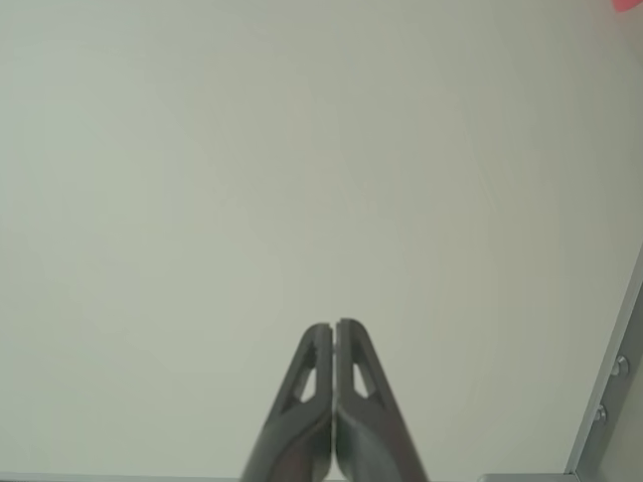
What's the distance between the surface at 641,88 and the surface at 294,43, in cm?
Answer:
44.7 centimetres
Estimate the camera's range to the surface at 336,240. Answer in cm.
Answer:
71.8 centimetres
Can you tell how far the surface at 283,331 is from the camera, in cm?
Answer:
77.3 centimetres
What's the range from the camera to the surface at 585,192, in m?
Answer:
0.685 metres
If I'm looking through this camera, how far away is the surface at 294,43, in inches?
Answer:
24.8 inches
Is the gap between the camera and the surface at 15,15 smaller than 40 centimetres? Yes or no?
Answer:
no
